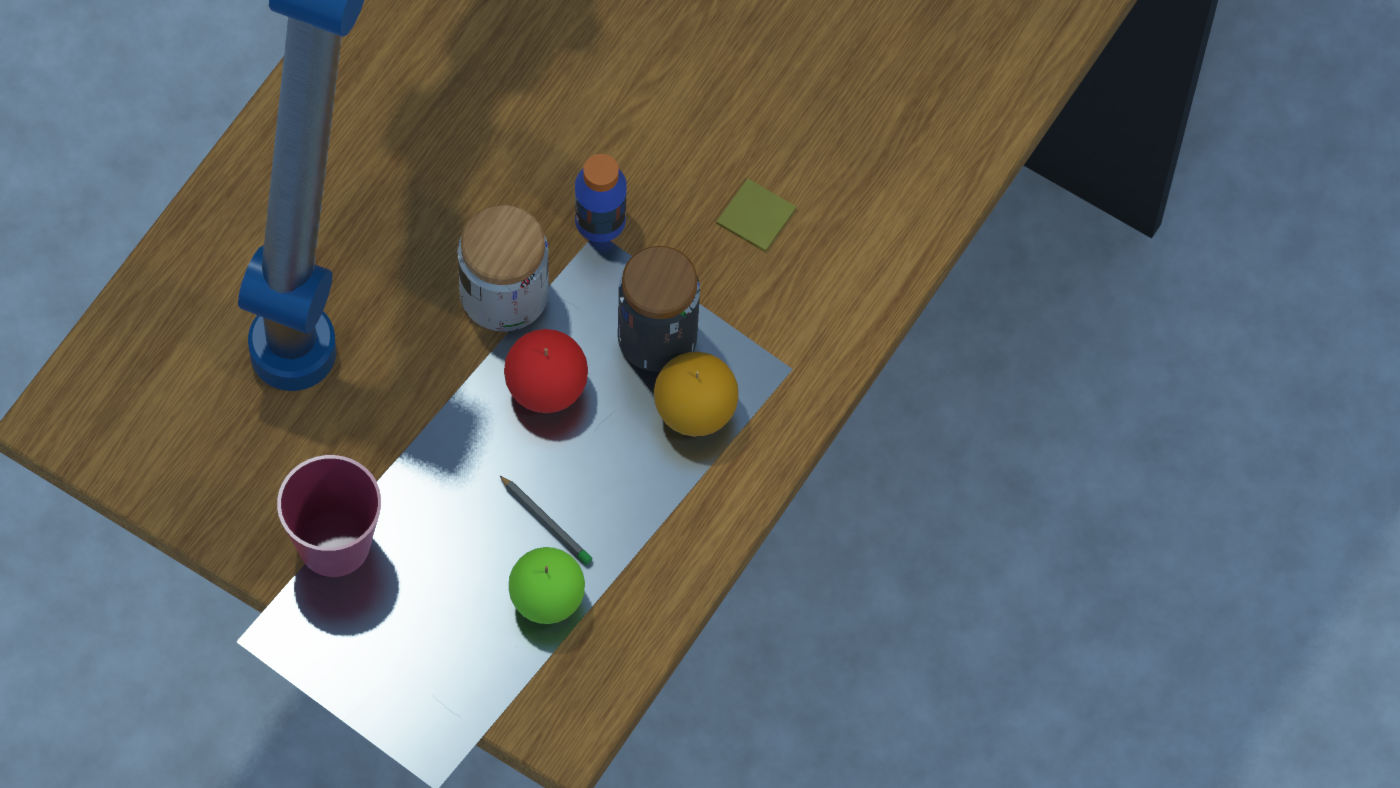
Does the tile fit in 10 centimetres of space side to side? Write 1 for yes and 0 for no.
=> 1
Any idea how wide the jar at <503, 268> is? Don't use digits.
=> Eight centimetres
